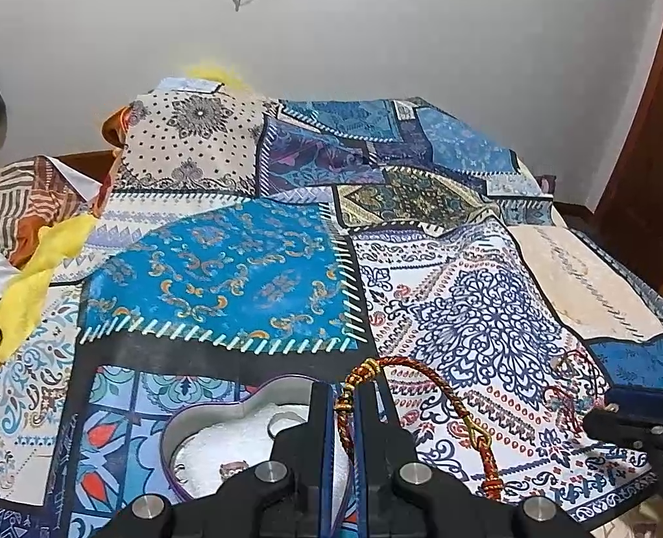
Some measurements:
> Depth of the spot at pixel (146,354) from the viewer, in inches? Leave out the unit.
9.5
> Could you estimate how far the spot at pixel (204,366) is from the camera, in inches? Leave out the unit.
9.8
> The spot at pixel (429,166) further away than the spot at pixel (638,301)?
yes
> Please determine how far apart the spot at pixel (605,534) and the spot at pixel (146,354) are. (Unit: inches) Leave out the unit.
11.4
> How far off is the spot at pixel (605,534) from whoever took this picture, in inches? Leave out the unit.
4.9
